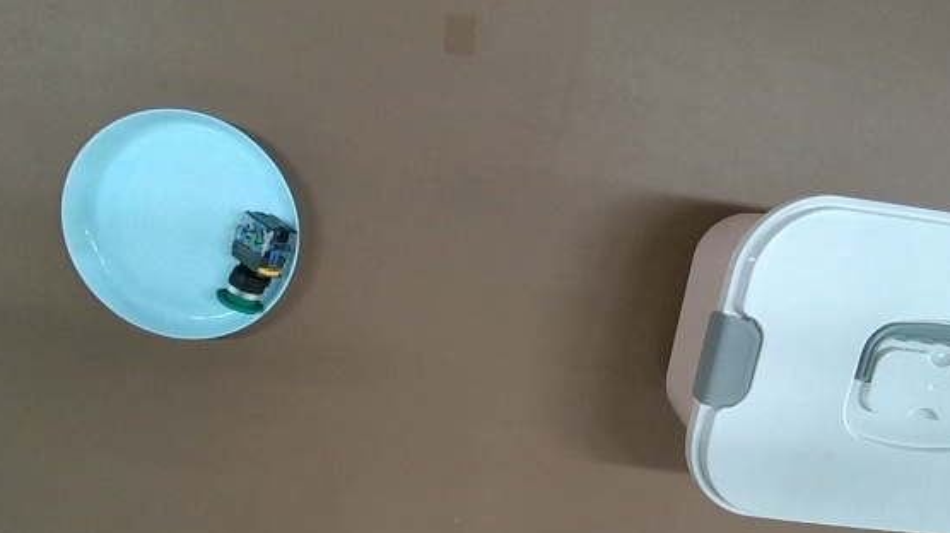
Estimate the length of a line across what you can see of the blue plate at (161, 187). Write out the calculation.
Actual span ≈ 18.4 cm
Edge pixels: (132, 324), (217, 120)
Apparent span = √((217 − 132)² + (324 − 120)²) = 221 px
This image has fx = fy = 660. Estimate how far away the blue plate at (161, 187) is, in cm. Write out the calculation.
Distance = focal length × actual span ÷ apparent span = 660 × 18.4 ÷ 221 = 55.0 cm
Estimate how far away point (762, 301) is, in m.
0.44
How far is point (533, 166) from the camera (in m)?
0.56
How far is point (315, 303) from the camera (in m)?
0.58
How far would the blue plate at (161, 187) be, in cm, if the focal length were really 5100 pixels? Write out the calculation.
Distance = focal length × actual span ÷ apparent span = 5100 × 18.4 ÷ 221 = 424.6 cm
